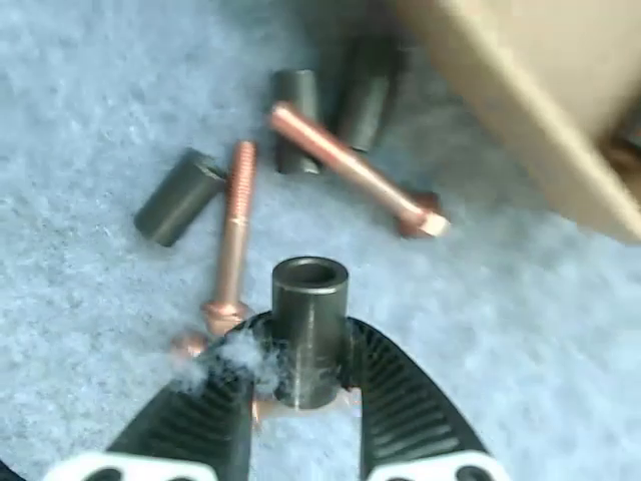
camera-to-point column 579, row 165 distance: 124 mm.
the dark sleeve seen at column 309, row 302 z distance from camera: 102 mm.
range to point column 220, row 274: 178 mm.
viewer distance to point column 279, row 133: 158 mm.
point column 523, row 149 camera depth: 150 mm.
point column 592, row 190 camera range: 128 mm.
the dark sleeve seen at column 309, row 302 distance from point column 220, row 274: 86 mm.
